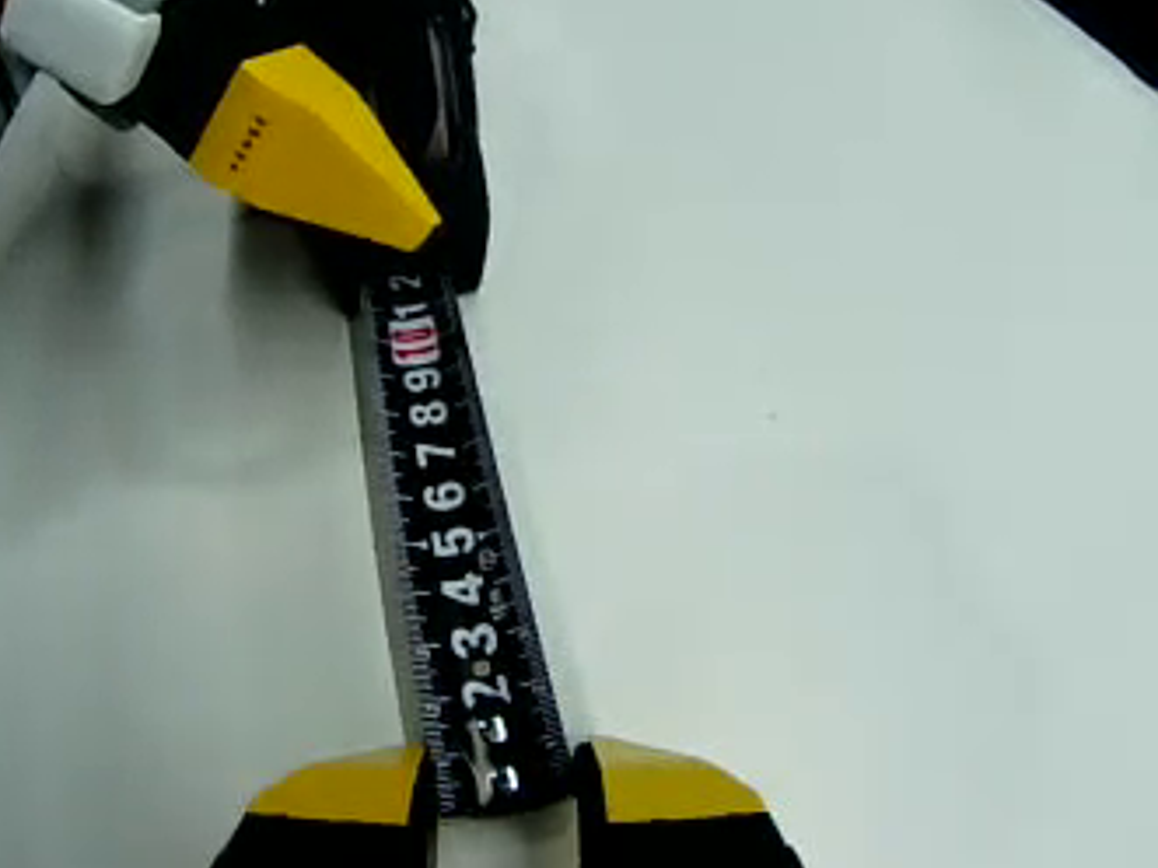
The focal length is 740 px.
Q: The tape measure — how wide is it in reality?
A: 0.025 meters
